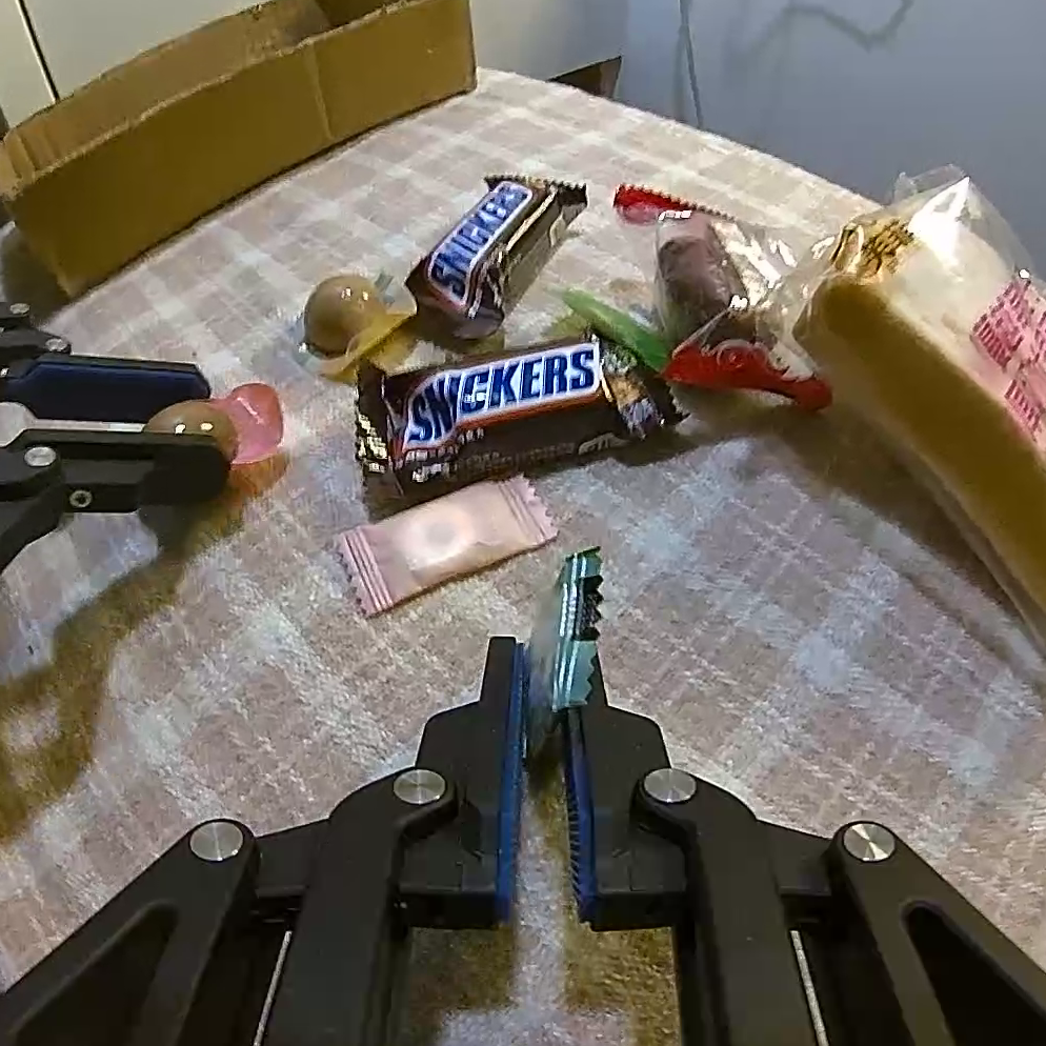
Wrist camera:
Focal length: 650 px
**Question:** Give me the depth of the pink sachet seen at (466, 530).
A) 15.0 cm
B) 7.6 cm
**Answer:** A

